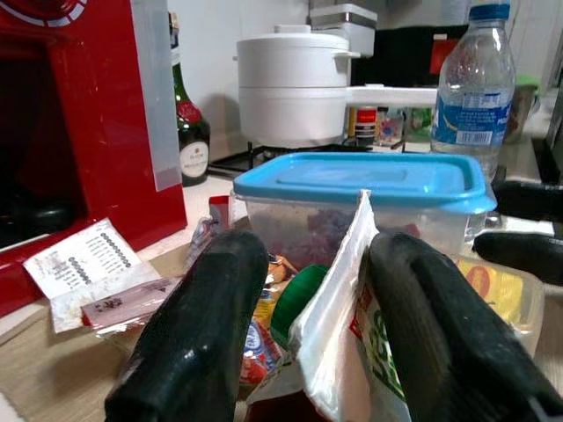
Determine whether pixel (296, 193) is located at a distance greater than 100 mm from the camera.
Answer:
Yes
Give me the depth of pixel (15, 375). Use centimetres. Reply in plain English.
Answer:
Looking through the camera, pixel (15, 375) is about 19.6 cm away.
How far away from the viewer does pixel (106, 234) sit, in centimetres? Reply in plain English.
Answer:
Relative to the camera, pixel (106, 234) sits at a depth of 28.9 cm.
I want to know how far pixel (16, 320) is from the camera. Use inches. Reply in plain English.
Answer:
In this image, the depth of pixel (16, 320) is roughly 9.3 in.
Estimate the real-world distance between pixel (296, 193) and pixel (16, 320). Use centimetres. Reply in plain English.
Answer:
The vector from pixel (296, 193) to pixel (16, 320) has a length of 20.5 cm.
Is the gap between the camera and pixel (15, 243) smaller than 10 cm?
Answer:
No
